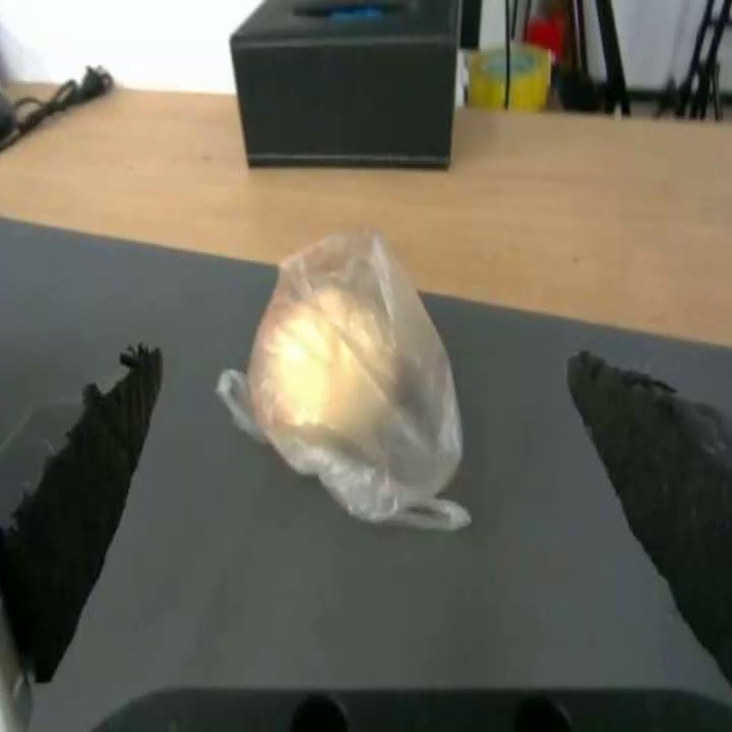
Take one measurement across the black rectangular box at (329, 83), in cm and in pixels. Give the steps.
Physical span ≈ 19.5 cm
Opposite edges: (236, 83), (454, 83)
Span in pixels = 454 − 236 = 218 px
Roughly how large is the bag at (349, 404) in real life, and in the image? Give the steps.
Physical span ≈ 9.1 cm
Opposite edges: (272, 443), (446, 356)
Span in pixels = √((446 − 272)² + (443 − 356)²) = 195 px
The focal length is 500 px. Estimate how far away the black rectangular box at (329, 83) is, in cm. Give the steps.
Distance from the camera = focal length × physical span ÷ span in pixels = 500 × 19.5 ÷ 218 = 44.7 cm
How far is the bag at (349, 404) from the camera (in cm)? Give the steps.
Distance from the camera = focal length × physical span ÷ span in pixels = 500 × 9.1 ÷ 195 = 23.3 cm
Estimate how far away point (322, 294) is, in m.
0.237
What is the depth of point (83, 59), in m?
0.701
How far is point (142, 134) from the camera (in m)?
0.550
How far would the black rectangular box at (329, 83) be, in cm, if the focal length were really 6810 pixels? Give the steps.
Distance from the camera = focal length × physical span ÷ span in pixels = 6810 × 19.5 ÷ 218 = 609.2 cm
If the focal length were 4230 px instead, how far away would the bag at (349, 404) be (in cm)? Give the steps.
Distance from the camera = focal length × physical span ÷ span in pixels = 4230 × 9.1 ÷ 195 = 197.4 cm
